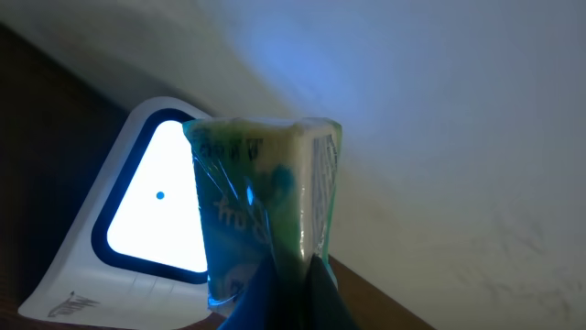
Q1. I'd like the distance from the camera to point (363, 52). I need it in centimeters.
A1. 17.8

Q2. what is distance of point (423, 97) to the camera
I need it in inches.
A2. 7.6

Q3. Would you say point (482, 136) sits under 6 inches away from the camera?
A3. No.

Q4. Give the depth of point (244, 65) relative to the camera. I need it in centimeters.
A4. 19.8

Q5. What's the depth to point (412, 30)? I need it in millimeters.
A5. 164

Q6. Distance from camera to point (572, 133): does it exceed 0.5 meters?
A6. No.

